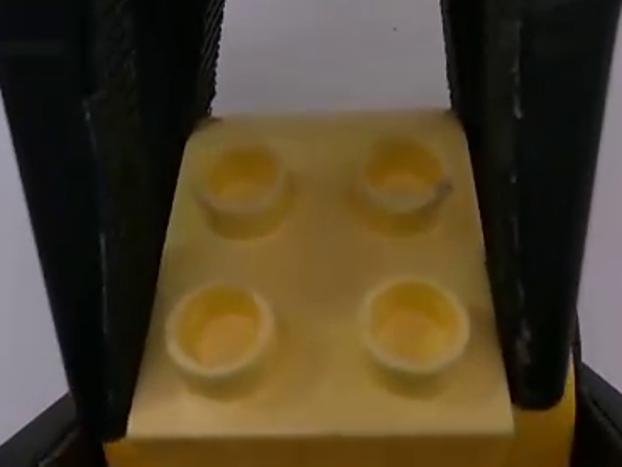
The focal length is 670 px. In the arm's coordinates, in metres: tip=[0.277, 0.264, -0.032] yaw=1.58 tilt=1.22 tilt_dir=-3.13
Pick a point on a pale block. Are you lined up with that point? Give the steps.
Pale block: pixel (321, 269)
Spot straight below the gripper: (341, 403)
Gap right in the image ≈ -0.001 m
Gap up in the image ≈ 0.000 m
Image right, in the arm's axes = (cos(yaw), sin(yaw)) = (cos(1.58), sin(1.58)) = (-0.009, 1.000)
Image up, in the arm's axes = (-sin(yaw), cos(yaw)) = (-1.000, -0.009)
Move = gap right × image right + gap up × image up = -0.001 × (-0.009, 1.000) + 0.000 × (-1.000, -0.009) = (0.000, -0.001) m
New position = tip + move = (0.277, 0.264) + (0.000, -0.001) = (0.277, 0.263) m
Length of the move = √(0.000² + (-0.001)²) = 0.001 m
Lined up (within 0.02 m)? 0.001 < 0.02, so yes
